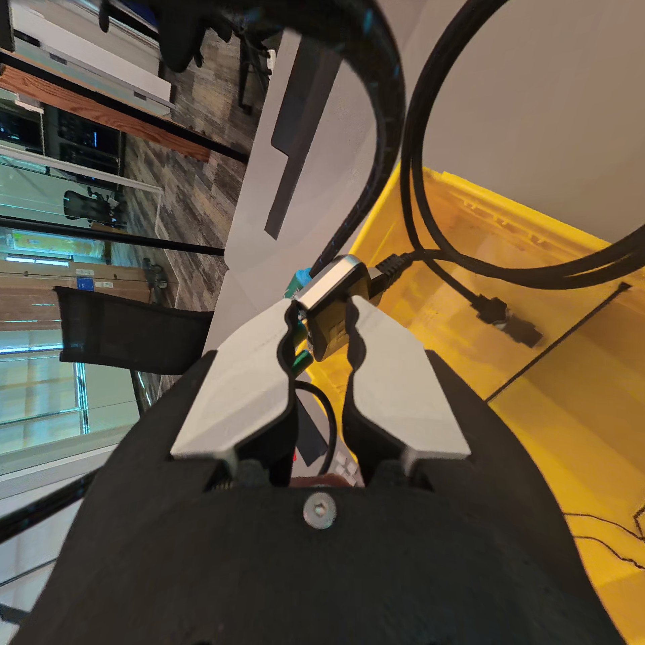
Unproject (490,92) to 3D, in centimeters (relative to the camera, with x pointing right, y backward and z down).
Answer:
(14.8, -23.7, -20.1)

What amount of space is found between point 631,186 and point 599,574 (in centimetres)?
27.3

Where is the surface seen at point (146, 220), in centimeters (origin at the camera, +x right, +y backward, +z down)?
(-270.7, -417.3, -157.2)

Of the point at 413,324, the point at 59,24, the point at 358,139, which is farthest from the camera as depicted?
the point at 59,24

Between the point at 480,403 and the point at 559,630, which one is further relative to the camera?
the point at 480,403

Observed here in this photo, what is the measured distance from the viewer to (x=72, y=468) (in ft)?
12.124

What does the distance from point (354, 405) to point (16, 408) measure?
6.381 m

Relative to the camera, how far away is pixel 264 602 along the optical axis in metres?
0.039

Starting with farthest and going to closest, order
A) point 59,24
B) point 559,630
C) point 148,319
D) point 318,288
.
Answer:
point 59,24 > point 148,319 > point 318,288 > point 559,630

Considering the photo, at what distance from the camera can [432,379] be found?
0.081 metres

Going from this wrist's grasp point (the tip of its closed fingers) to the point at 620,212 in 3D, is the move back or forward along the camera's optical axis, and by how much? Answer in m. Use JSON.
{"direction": "forward", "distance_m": 0.042}

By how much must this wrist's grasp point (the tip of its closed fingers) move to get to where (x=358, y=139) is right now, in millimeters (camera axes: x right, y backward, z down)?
(46, -201, -223)

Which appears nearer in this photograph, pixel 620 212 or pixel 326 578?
pixel 326 578

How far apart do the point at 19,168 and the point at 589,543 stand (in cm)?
697.8

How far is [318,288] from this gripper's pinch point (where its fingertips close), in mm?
10

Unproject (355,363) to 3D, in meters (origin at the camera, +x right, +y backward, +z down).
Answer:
(0.012, -0.101, 0.015)

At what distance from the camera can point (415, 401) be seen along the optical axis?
0.243 ft

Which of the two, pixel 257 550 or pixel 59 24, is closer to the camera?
pixel 257 550

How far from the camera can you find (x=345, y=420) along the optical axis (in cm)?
7.8

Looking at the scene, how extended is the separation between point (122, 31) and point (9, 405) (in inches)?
206.98

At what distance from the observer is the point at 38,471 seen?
3455 mm

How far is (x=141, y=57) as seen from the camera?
2.943 meters

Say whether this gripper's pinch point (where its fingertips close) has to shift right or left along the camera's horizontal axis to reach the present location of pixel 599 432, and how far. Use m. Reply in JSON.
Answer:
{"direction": "right", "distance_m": 0.200}

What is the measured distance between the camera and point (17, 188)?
4229 mm

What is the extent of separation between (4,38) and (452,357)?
5.554 feet

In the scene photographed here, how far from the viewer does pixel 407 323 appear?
301 millimetres

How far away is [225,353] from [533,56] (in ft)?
1.062
